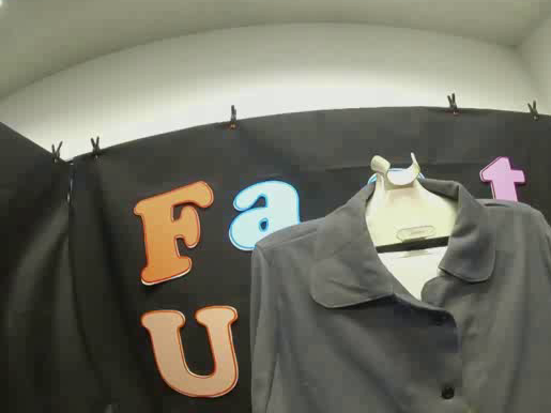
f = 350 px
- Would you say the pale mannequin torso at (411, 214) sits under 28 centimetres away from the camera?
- no
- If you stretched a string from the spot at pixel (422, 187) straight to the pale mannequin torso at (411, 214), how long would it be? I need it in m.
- 0.055 metres
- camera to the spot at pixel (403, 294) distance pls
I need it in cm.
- 33.9 centimetres
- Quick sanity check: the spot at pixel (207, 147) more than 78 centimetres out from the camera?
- yes
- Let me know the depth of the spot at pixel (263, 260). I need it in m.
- 0.417 metres
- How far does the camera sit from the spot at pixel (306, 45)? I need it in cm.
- 193.6 centimetres
